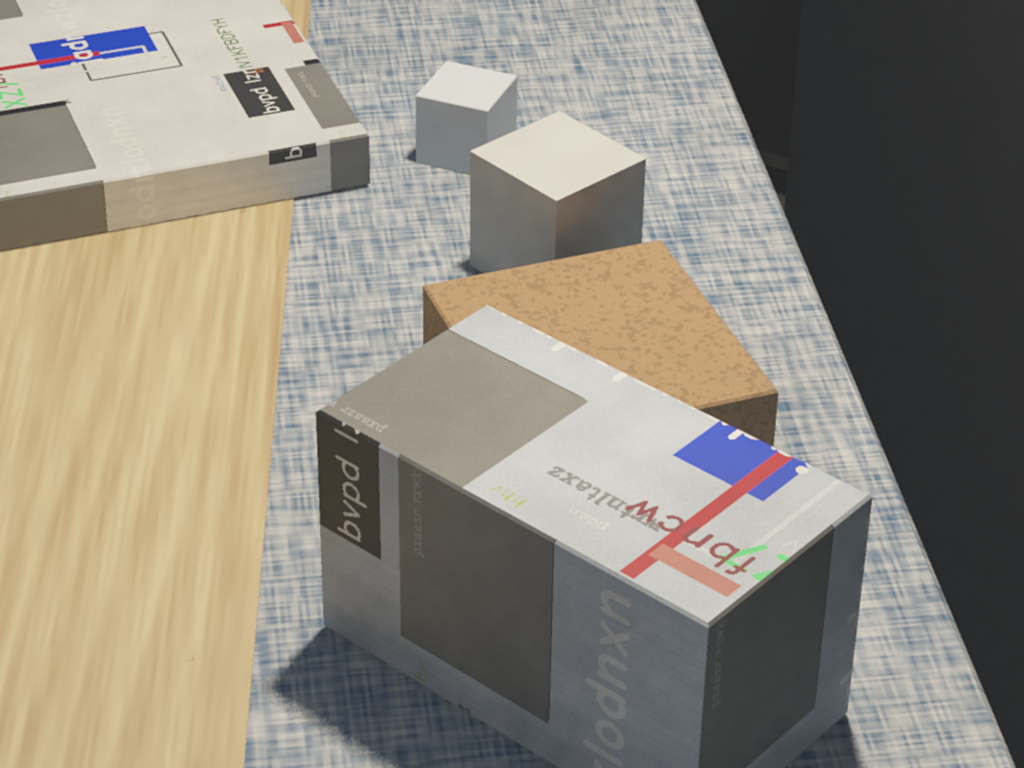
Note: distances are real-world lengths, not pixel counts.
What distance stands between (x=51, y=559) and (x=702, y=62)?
1.181 feet

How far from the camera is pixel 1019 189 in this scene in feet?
3.647

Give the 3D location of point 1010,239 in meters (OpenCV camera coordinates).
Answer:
(0.213, -0.062, 1.128)

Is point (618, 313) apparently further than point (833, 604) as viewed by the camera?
Yes

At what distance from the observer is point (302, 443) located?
0.793m

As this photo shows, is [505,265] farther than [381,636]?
Yes

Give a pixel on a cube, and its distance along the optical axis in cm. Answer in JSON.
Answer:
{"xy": [462, 114], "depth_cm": 90.9}

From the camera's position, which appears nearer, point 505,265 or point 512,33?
point 505,265

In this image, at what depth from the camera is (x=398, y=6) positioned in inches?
40.34

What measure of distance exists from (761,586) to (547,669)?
67mm

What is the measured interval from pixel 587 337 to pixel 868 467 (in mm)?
92

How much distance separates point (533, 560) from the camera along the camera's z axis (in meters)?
0.648

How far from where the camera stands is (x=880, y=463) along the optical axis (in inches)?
31.06

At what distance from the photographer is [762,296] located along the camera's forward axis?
33.93 inches

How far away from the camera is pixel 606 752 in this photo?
0.663 metres

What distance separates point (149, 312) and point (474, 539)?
0.224 meters

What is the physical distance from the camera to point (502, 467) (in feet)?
2.176

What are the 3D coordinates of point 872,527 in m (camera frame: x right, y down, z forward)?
(0.104, 0.042, 0.764)

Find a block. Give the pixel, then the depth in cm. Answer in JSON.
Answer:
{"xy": [552, 195], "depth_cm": 82.8}
